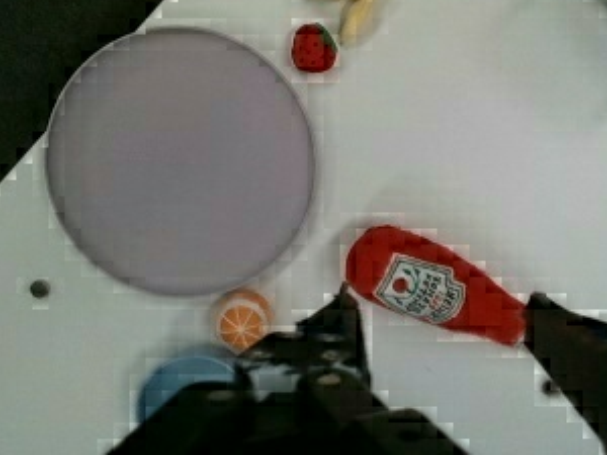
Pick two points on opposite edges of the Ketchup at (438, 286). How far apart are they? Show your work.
Real size ≈ 6.4 cm
Endpoints: (425, 320), (453, 251)
Apparent size = sqrt((453 - 425)^2 + (320 - 251)^2) = 74 px
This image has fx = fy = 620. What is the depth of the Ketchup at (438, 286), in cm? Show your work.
Depth = focal length * real size / apparent size = 620 * 6.4 / 74 = 53.6 cm
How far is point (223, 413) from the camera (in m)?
0.098
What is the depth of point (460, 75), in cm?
57.1
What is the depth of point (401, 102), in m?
0.568
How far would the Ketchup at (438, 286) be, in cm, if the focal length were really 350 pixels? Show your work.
Depth = focal length * real size / apparent size = 350 * 6.4 / 74 = 30.3 cm
